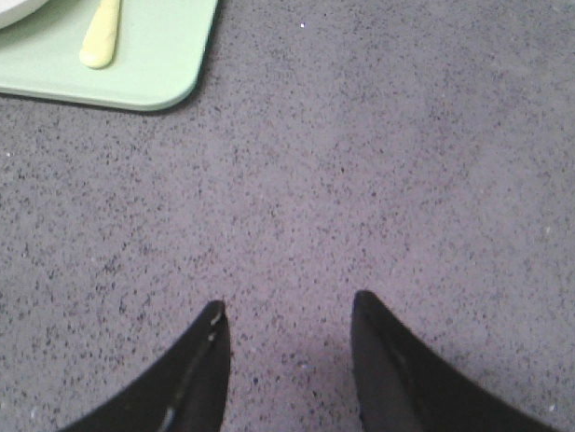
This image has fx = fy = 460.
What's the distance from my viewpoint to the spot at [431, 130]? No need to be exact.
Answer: Close to 33 cm.
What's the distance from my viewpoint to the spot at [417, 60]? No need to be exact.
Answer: Close to 36 cm.
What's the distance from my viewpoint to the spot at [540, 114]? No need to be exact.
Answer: Close to 35 cm.
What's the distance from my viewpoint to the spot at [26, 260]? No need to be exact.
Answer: Close to 26 cm.
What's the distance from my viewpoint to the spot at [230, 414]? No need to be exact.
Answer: Close to 23 cm.
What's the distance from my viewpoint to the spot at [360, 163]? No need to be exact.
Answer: Close to 31 cm.
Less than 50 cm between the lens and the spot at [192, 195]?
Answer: Yes
